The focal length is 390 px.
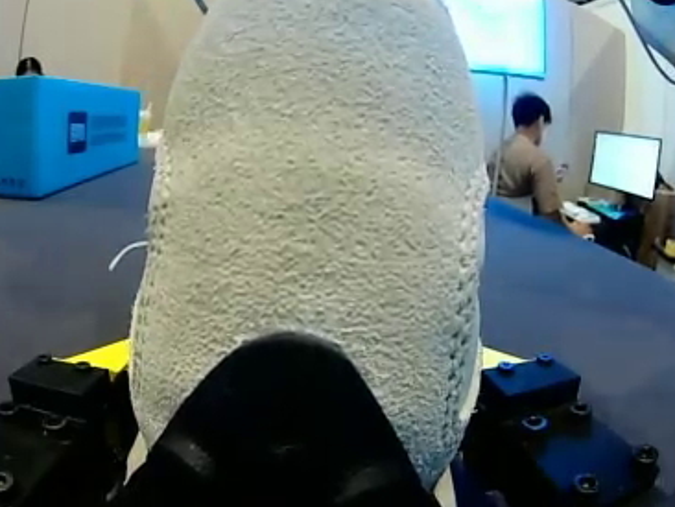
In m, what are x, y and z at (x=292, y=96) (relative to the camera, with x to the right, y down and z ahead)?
(-0.007, -0.026, 0.061)

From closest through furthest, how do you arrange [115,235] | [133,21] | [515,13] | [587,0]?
[115,235] < [515,13] < [133,21] < [587,0]

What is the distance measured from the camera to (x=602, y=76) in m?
2.138

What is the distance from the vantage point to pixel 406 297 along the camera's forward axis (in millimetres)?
61

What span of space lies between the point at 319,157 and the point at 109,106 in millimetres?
600

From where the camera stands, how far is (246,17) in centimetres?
6.0

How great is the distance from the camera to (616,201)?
2143 millimetres

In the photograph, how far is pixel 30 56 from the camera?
1600 millimetres

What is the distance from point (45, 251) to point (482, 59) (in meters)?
1.915

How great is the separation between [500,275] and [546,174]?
5.142ft

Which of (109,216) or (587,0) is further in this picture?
(587,0)

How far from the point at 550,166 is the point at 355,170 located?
1.849 m

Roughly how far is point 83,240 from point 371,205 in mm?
282

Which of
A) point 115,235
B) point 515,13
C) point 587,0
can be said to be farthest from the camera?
point 587,0

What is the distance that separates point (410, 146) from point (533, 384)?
0.055 metres

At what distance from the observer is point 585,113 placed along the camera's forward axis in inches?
85.79

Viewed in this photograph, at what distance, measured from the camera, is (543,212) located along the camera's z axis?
1606 mm

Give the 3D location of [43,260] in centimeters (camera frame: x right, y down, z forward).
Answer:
(-19.6, 1.3, 20.9)

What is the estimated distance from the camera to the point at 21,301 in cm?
15.8

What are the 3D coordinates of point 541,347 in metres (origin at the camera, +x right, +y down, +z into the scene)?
(0.109, 0.053, 0.184)

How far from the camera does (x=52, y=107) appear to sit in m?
0.337

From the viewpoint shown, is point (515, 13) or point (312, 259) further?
point (515, 13)

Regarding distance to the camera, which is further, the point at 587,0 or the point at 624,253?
the point at 587,0
